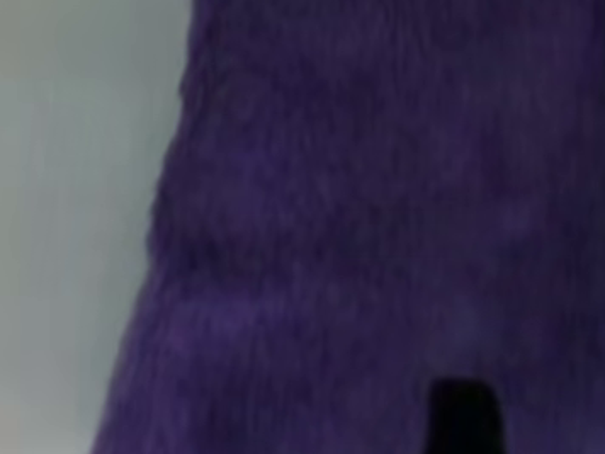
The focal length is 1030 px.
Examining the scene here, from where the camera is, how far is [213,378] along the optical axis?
0.535 ft

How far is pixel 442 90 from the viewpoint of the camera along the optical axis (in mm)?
156

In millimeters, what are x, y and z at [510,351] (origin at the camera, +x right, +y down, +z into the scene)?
(33, 20, 164)

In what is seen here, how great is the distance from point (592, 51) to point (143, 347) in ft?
0.27

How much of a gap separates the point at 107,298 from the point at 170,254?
1.4 cm

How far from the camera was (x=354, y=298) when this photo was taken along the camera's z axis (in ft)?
0.53

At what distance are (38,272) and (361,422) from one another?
56 millimetres

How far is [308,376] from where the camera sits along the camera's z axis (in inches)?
6.45

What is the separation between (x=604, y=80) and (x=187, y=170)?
0.07m

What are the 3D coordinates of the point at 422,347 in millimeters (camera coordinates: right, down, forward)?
(19, 19, 164)

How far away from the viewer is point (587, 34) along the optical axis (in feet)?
0.51

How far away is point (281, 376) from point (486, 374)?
0.03 m

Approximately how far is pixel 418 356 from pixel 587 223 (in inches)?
1.32

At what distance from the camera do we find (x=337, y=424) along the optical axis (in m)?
0.17

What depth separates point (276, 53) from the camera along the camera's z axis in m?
0.16

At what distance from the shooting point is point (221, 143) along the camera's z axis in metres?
0.16

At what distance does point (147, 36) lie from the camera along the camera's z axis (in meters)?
0.16

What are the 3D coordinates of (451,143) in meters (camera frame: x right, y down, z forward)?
(0.023, -0.013, 0.158)
